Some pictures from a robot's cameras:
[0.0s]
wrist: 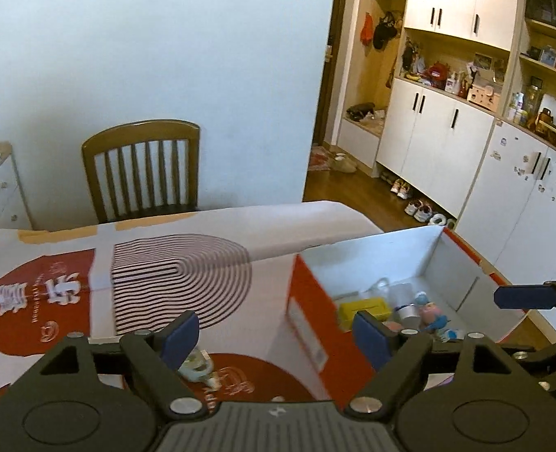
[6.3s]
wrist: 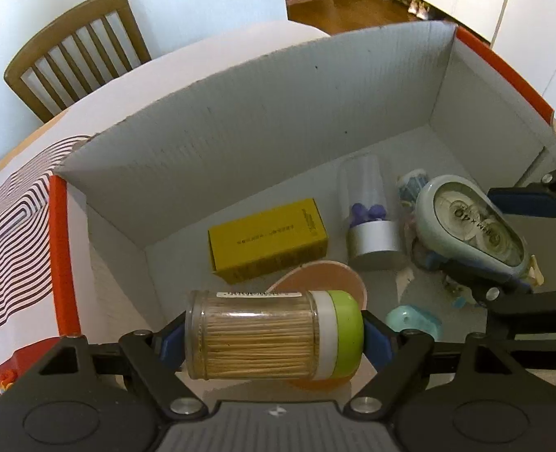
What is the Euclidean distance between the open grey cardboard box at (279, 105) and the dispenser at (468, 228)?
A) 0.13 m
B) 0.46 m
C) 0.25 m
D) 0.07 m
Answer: A) 0.13 m
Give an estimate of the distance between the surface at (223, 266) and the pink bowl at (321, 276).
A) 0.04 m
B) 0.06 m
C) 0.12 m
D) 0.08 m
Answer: B) 0.06 m
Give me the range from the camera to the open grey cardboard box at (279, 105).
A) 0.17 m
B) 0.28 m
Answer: A) 0.17 m
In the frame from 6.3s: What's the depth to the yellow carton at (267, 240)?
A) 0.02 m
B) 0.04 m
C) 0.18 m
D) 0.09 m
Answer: C) 0.18 m
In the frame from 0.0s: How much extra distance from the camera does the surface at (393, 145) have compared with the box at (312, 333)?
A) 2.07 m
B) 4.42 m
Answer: A) 2.07 m
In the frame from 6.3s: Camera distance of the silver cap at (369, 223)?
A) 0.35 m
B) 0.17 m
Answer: B) 0.17 m
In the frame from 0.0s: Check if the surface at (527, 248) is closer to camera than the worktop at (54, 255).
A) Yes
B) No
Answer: B) No
